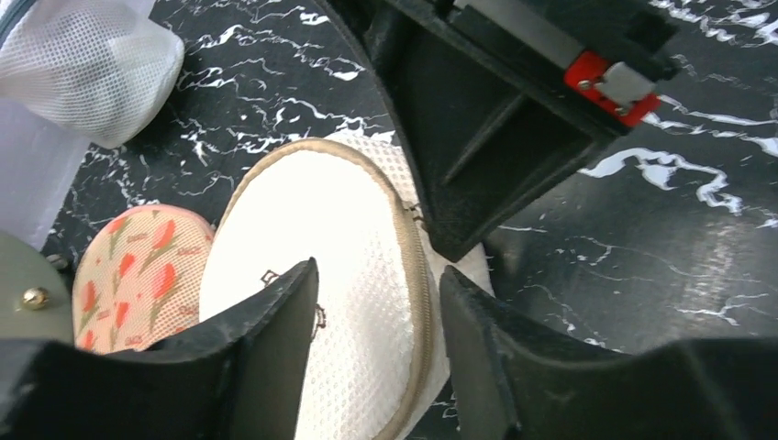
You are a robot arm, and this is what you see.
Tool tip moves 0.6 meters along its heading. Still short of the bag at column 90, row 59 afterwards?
no
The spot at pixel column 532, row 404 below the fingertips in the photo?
yes
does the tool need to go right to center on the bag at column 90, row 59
no
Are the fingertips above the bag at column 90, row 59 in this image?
no
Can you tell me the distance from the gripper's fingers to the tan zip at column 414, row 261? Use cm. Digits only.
1.5
